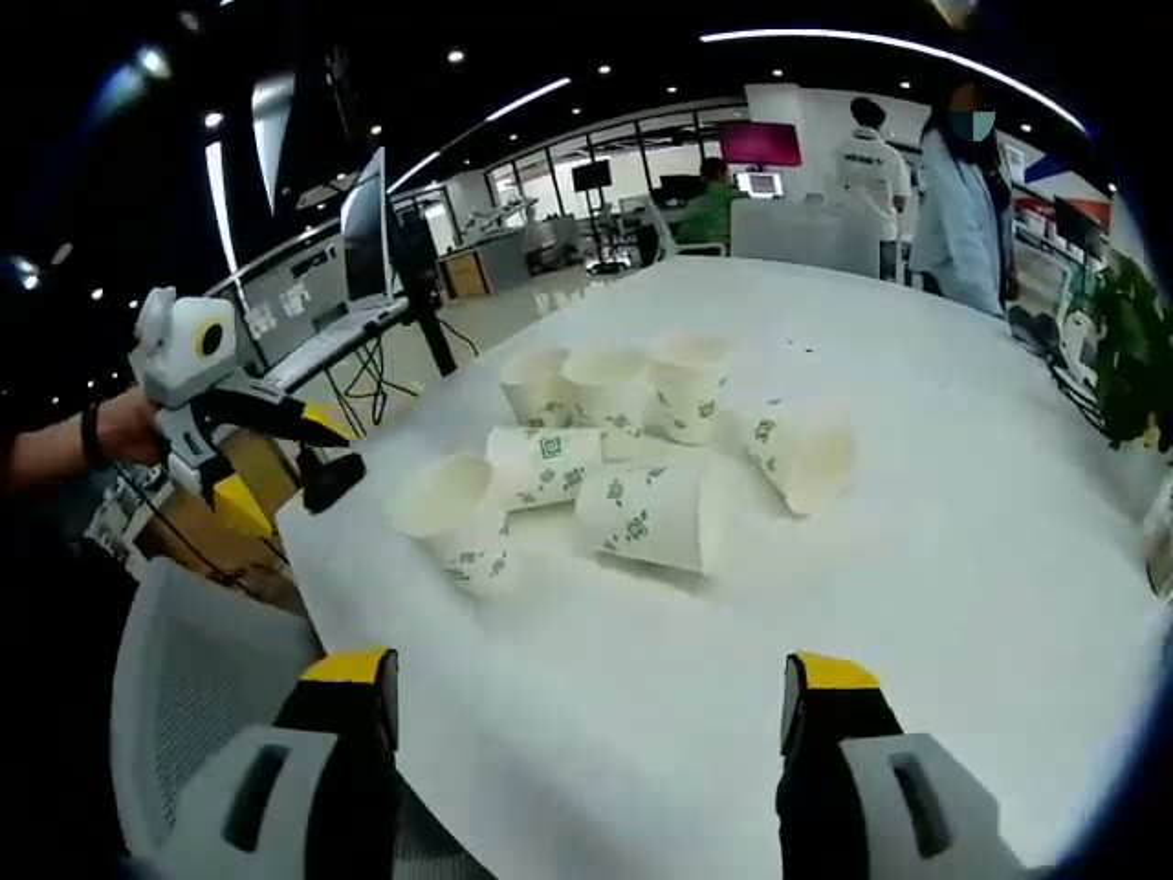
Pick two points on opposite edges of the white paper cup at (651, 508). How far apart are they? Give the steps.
Real size ≈ 5.7 cm
Opposite edges: (642, 560), (660, 467)
Size in pixels = √((660 − 642)² + (560 − 467)²) = 95 px
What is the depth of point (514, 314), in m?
3.45
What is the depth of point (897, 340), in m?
0.45
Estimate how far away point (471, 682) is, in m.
0.21
